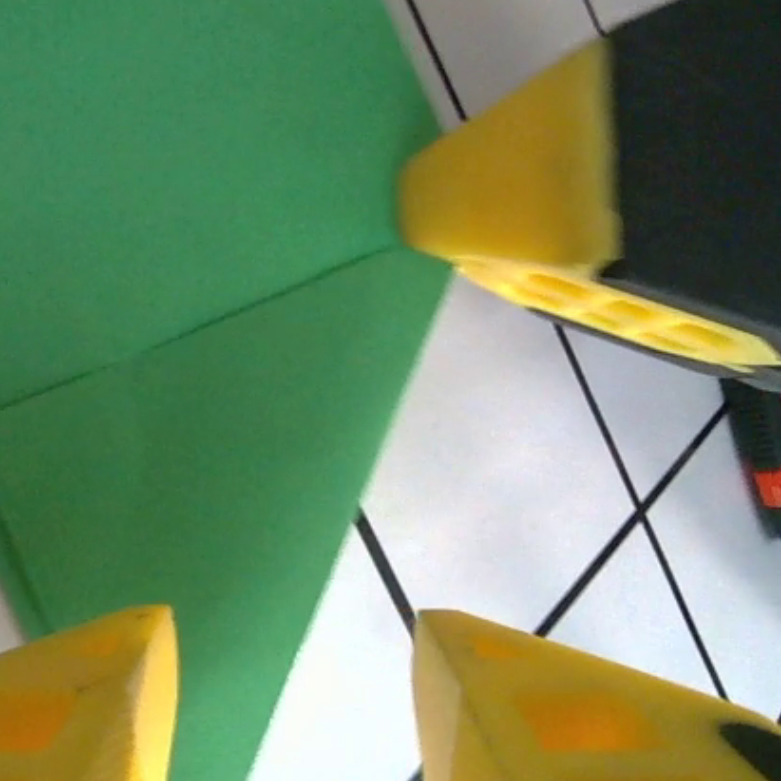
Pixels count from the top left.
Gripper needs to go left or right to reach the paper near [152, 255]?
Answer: Left.
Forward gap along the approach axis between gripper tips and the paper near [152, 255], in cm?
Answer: ~7.8 cm.
